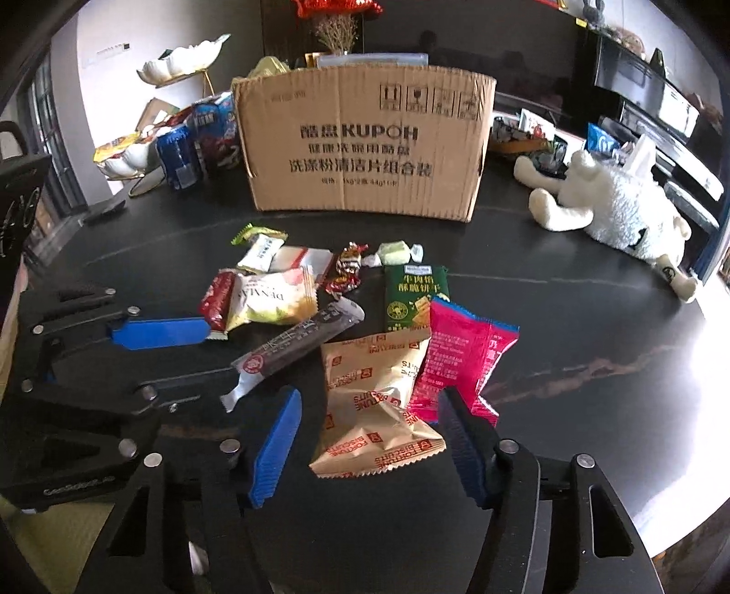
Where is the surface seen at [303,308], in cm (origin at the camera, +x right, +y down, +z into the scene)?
(-4.7, -0.4, 19.5)

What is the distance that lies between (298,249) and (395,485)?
194 mm

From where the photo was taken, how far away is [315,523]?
116 millimetres

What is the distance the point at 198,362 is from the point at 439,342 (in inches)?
6.48

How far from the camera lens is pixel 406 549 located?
0.11 meters

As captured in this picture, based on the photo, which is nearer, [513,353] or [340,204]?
[513,353]

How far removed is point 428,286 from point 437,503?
144mm

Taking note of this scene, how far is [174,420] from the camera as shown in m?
0.15

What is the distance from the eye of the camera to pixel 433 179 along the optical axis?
0.23m

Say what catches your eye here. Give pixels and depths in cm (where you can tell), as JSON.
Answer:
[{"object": "tan biscuit packet", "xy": [379, 402], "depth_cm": 12.0}, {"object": "pink packet", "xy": [461, 357], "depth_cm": 14.1}, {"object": "white plush toy", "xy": [616, 210]}, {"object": "green packet", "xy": [413, 297], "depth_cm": 19.4}]

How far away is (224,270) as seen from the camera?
0.21 meters

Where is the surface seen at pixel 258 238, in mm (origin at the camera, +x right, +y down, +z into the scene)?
(-97, -67, 227)

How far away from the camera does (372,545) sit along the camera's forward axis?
4.27 inches

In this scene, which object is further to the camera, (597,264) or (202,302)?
(597,264)

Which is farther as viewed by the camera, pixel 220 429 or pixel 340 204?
pixel 340 204

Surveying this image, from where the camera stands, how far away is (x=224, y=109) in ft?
1.02

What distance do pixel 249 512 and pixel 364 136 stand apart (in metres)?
0.28

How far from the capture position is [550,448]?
134mm
